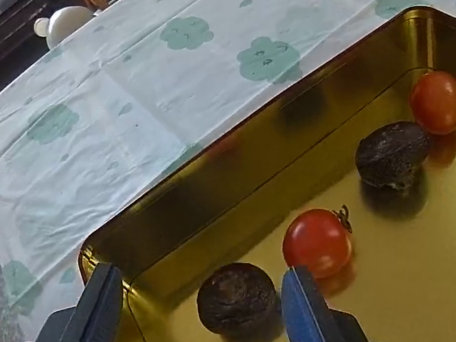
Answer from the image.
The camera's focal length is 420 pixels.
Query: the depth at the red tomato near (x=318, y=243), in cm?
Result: Approximately 17.7 cm.
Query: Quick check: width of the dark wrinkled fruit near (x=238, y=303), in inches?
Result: Approximately 1.4 in.
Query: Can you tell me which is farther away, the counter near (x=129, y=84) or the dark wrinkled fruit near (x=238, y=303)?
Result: The counter.
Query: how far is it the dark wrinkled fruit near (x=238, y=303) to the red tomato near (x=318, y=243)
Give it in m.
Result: Approximately 0.043 m.
